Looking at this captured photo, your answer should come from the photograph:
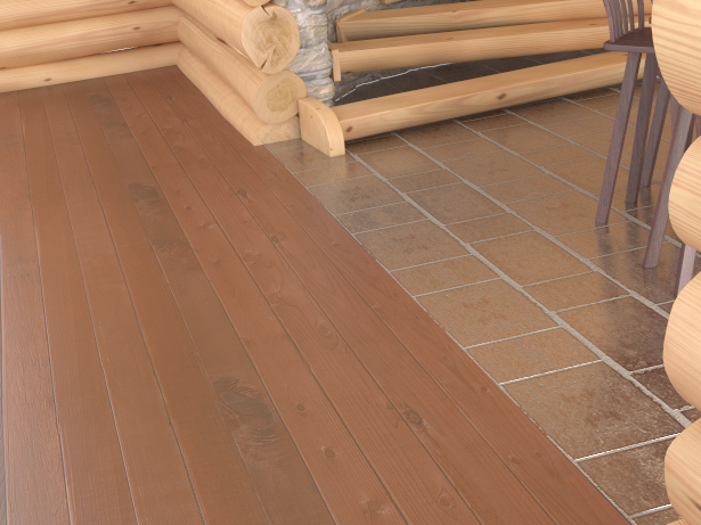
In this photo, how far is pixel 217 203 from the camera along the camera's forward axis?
18.6ft

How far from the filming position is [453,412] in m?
3.48

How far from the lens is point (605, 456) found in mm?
3187

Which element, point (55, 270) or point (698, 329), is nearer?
point (698, 329)

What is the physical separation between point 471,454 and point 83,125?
521cm

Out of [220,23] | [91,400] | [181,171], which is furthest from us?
[220,23]

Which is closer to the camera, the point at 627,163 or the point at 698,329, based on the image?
the point at 698,329

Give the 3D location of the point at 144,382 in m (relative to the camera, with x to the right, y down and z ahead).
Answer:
(-0.79, 0.46, 3.83)

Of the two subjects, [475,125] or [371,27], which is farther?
[371,27]

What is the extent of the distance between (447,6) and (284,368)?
441 centimetres

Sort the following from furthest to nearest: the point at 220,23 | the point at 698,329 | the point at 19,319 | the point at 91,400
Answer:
the point at 220,23, the point at 19,319, the point at 91,400, the point at 698,329

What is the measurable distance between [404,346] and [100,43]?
20.1ft

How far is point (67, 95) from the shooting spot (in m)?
8.58

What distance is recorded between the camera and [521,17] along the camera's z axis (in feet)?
24.0

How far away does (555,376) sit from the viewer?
3.65 metres

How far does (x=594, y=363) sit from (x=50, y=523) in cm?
197

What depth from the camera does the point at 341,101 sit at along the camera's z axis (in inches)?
296

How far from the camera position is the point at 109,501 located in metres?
3.13

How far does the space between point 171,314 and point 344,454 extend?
139 cm

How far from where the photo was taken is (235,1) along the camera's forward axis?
6.72 meters

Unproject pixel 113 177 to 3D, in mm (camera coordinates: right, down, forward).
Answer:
(-1494, -539, 6303)

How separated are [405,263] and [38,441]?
1.91m

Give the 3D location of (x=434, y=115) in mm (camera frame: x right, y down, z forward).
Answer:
(536, -941, 6584)
